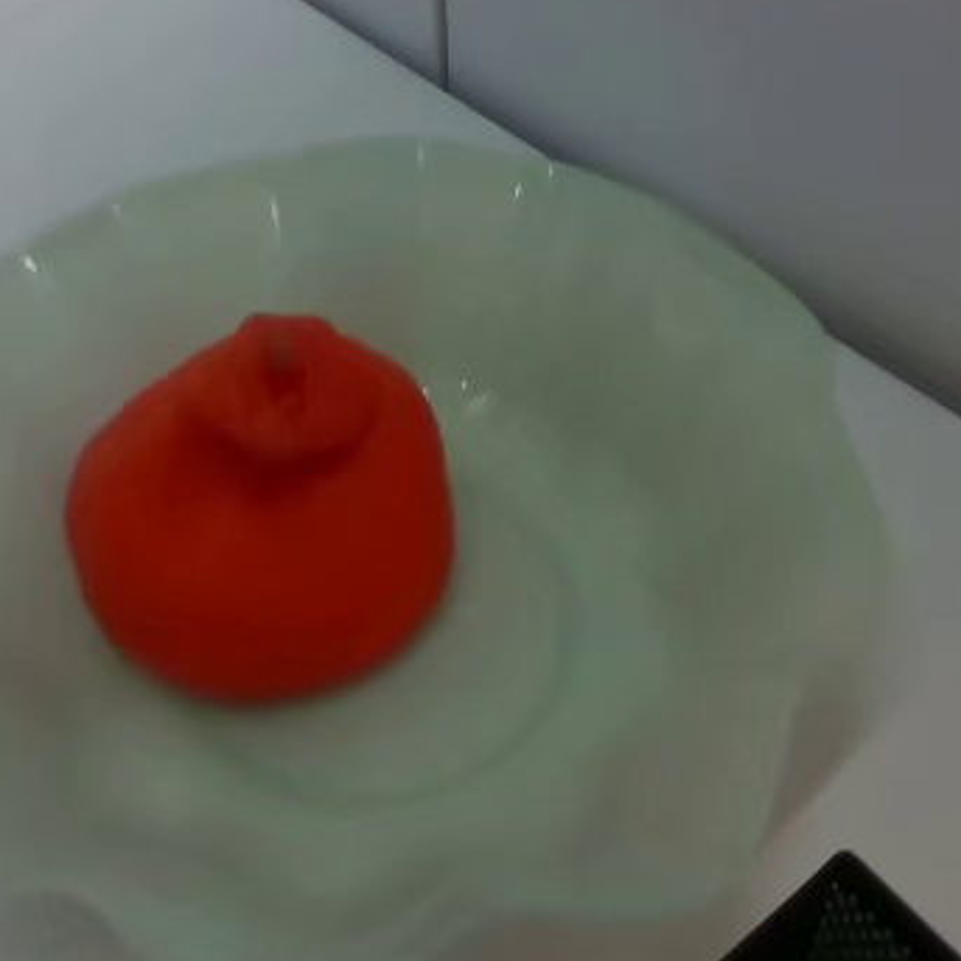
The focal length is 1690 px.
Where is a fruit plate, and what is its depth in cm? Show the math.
Position in the image: (572, 749)
Opposite edges: (234, 166), (450, 941)
Apparent size = sqrt((450 - 234)^2 + (941 - 166)^2) = 805 px
Physical size ≈ 18.9 cm
Depth = focal length * physical size / apparent size = 1690 * 18.9 / 805 = 39.7 cm
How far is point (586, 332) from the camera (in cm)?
41.2
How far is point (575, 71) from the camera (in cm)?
48.0
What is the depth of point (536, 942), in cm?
33.9
